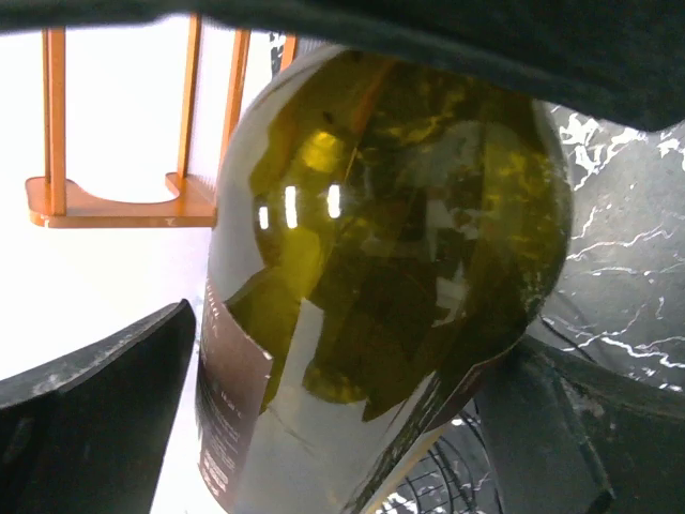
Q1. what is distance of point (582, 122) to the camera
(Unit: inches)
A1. 12.4 in.

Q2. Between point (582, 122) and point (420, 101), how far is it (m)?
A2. 0.292 m.

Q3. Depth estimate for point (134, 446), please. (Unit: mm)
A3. 107 mm.

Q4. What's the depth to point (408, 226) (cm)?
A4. 7.2 cm.

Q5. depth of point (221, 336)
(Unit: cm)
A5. 9.7 cm.

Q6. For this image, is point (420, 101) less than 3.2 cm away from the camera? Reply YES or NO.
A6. NO.

